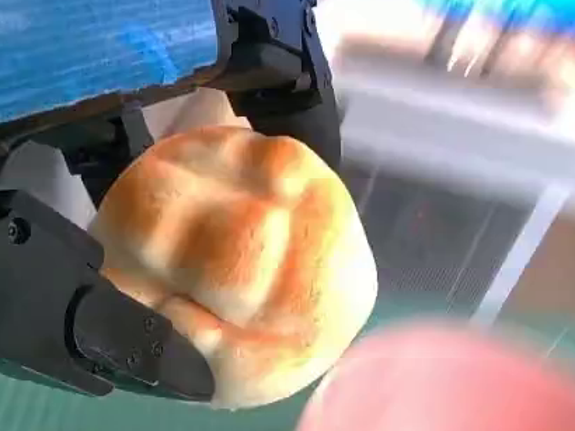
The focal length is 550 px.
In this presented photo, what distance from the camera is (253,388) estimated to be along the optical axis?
12.1cm

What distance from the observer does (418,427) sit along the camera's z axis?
29.2cm

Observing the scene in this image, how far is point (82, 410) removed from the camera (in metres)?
0.298

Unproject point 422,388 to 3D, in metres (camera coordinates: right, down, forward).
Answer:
(0.069, 0.089, 0.288)

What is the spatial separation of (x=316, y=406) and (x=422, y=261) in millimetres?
886

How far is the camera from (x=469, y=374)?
0.292 meters

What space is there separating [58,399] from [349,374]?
0.170m

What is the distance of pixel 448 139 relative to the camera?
916mm

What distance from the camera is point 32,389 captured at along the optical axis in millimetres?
300

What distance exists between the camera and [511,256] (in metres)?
1.034

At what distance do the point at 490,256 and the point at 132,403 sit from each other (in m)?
0.864

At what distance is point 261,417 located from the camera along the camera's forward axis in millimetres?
330

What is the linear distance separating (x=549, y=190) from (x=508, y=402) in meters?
0.733

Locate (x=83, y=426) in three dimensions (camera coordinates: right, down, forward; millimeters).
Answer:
(-112, 116, 290)

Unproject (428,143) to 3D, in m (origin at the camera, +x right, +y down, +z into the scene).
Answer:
(0.227, -0.116, 0.924)

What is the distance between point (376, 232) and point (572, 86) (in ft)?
1.341

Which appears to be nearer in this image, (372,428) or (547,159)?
(372,428)

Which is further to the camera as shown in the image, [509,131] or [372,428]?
[509,131]

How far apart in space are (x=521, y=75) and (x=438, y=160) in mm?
239

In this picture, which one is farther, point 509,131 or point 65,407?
point 509,131

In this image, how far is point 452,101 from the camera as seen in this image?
0.885 m
